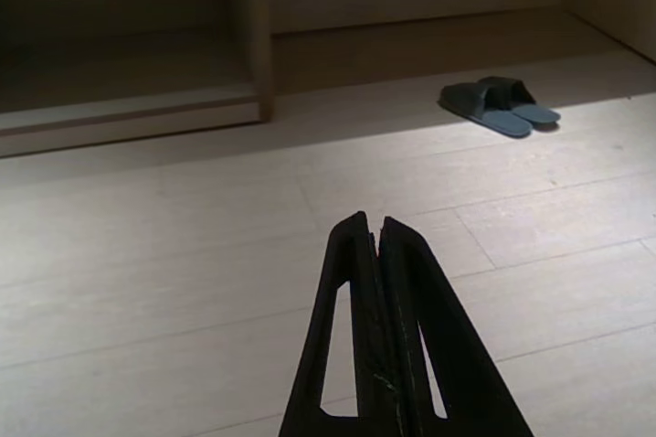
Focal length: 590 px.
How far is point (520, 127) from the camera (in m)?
1.471
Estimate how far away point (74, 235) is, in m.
1.155
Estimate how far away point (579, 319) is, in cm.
99.7
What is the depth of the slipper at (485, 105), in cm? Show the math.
Real size ≈ 25.0 cm
Endpoints: (443, 88), (531, 124)
Size in the image = √((531 − 443)² + (124 − 88)²) = 95 px
Depth = focal length × real size ÷ size in the image = 590 × 25.0 ÷ 95 = 155.3 cm
